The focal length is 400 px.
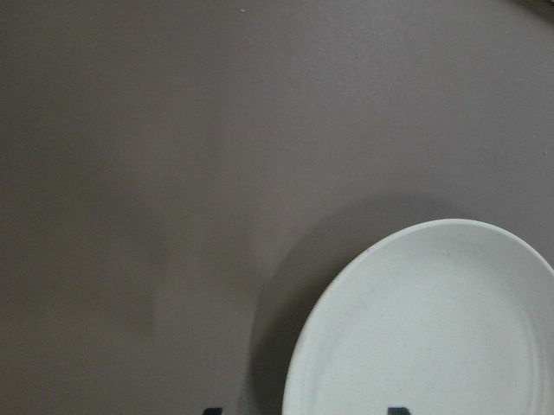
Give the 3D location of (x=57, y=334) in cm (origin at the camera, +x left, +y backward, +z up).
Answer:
(10.5, -19.2, -5.9)

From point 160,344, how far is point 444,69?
0.240m

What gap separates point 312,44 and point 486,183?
147 millimetres

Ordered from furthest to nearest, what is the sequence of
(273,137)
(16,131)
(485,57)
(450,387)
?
(485,57) > (450,387) > (273,137) > (16,131)

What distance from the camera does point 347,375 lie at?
23.0cm

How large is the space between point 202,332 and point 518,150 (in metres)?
0.240

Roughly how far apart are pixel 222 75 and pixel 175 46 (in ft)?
0.093

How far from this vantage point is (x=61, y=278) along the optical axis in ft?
0.634

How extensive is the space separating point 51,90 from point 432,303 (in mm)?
242

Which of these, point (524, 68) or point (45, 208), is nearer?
point (45, 208)

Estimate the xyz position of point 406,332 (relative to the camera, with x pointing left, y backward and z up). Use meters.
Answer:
(-0.078, -0.242, -0.074)

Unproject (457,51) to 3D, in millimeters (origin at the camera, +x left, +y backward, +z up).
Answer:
(-119, -267, 105)

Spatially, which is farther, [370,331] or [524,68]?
[524,68]

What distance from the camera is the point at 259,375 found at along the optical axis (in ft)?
0.716

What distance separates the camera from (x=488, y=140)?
27.0 cm

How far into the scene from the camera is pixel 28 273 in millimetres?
189

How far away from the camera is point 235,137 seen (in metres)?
0.221

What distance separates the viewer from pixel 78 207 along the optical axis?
7.75 inches

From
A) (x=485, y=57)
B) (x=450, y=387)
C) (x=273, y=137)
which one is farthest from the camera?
(x=485, y=57)

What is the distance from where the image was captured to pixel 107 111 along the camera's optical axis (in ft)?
0.665

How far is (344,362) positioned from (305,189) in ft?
0.332

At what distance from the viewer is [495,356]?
0.261 m

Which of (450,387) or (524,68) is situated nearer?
(450,387)
